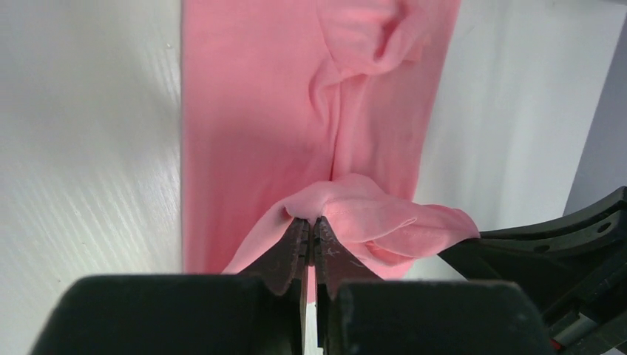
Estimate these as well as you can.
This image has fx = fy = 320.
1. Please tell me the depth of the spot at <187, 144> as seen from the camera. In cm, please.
19.3 centimetres or so.
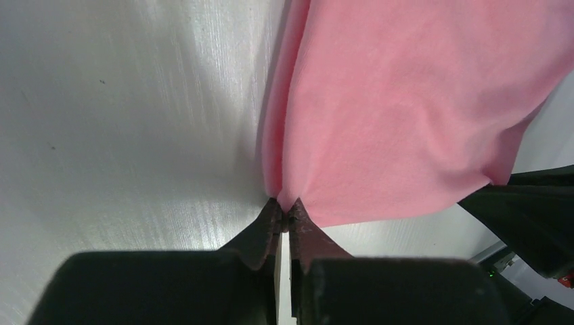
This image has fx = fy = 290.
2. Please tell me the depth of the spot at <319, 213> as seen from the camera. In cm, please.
16.3 centimetres or so.
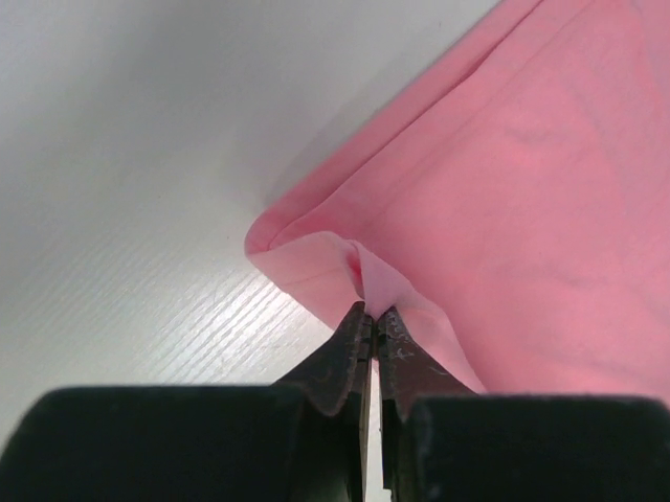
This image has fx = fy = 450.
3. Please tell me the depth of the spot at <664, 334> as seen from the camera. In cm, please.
27.3 centimetres or so.
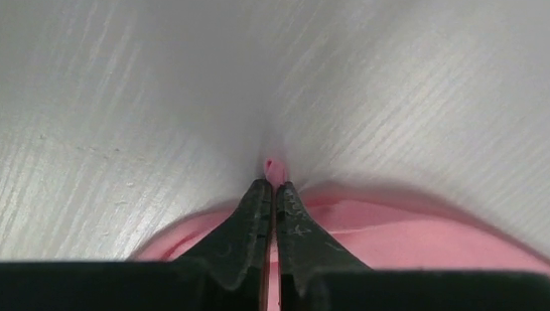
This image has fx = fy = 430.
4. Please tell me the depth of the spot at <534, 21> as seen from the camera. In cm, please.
11.7 centimetres or so.
